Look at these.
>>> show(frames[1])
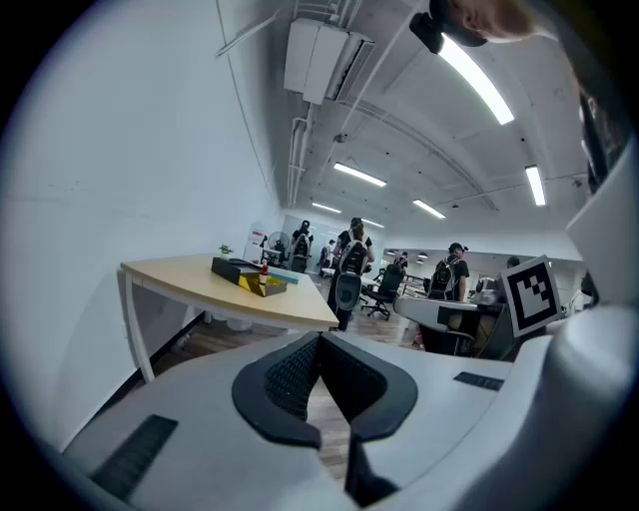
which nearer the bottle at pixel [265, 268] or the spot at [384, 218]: the bottle at pixel [265, 268]
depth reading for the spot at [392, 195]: 4.91 m
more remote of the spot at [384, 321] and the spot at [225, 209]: the spot at [384, 321]
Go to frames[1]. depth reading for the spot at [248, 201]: 2.19 m
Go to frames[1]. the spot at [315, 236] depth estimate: 5.93 m
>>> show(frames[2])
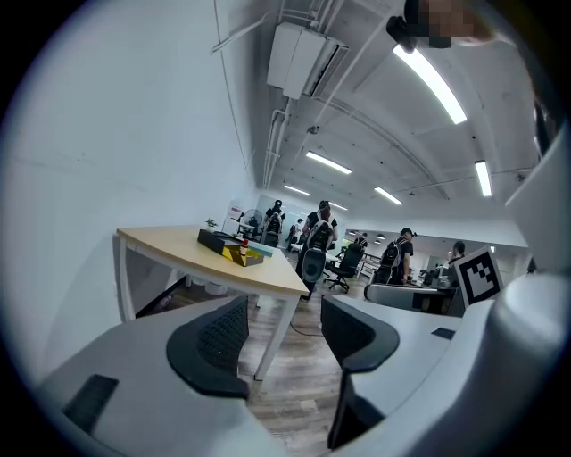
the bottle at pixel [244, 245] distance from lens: 0.80 m
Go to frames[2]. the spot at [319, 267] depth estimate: 1.91 m
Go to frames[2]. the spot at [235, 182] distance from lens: 2.71 m
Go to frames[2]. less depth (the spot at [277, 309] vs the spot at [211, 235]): the spot at [211, 235]
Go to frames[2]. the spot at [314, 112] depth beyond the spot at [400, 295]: 2.34 m
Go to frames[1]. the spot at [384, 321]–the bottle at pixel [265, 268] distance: 2.95 m
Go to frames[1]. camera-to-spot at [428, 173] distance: 3.12 m
